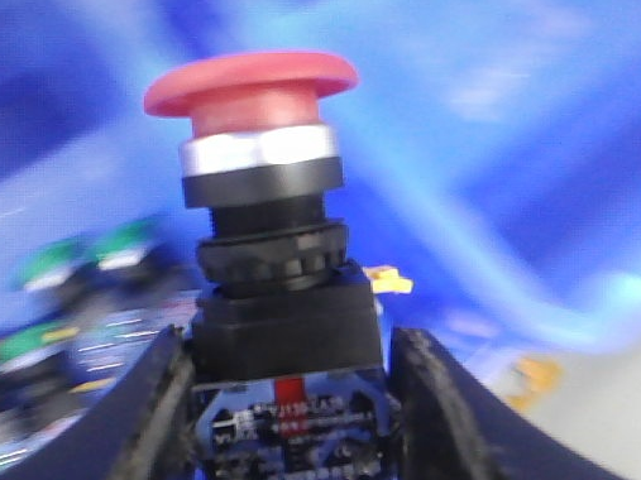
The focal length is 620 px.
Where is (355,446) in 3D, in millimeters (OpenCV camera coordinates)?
(6, 35, 108)

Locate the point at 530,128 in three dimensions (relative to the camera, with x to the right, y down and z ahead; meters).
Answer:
(0.150, -0.080, 0.457)

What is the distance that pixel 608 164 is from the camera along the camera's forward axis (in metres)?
0.453

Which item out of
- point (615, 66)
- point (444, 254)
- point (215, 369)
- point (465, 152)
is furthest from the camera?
point (615, 66)

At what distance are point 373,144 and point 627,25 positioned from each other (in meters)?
0.356

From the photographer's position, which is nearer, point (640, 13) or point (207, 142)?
point (207, 142)

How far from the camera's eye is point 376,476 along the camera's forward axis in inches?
4.27

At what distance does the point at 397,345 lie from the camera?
0.108 m

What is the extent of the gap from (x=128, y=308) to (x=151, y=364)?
24.9cm

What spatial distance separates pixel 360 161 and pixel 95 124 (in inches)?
7.63

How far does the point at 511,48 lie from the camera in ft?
1.565

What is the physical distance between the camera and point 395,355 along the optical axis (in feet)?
0.349

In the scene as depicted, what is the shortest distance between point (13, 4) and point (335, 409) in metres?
0.302

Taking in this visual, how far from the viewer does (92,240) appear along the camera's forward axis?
0.368 metres

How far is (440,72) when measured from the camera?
461 millimetres

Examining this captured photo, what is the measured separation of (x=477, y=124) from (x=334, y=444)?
38.0 cm

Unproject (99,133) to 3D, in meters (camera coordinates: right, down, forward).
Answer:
(-0.133, -0.064, 0.369)

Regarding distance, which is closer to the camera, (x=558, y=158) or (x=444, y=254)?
(x=444, y=254)

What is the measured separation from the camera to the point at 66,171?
382 millimetres

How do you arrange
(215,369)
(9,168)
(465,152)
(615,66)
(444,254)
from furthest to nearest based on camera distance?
(615,66) > (465,152) > (9,168) > (444,254) > (215,369)

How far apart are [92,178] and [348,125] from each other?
0.206 meters

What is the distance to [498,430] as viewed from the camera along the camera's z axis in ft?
0.262

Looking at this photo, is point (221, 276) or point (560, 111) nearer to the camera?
point (221, 276)
